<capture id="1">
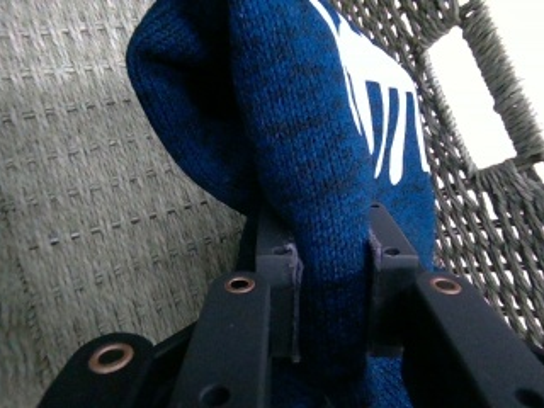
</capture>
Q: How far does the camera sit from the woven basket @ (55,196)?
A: 215 mm
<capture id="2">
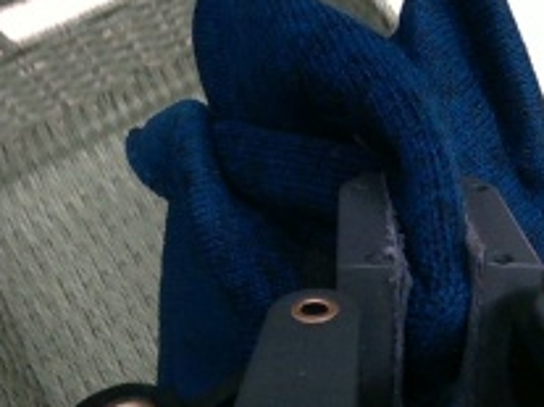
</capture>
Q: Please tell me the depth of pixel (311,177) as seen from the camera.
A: 115 mm
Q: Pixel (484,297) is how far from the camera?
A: 78 mm
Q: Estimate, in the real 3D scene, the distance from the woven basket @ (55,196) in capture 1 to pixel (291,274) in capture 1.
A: 187 mm
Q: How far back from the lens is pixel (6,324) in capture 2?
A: 355 mm
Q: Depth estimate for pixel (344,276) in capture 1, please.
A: 83 mm
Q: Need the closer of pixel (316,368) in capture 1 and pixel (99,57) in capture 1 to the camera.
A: pixel (316,368) in capture 1
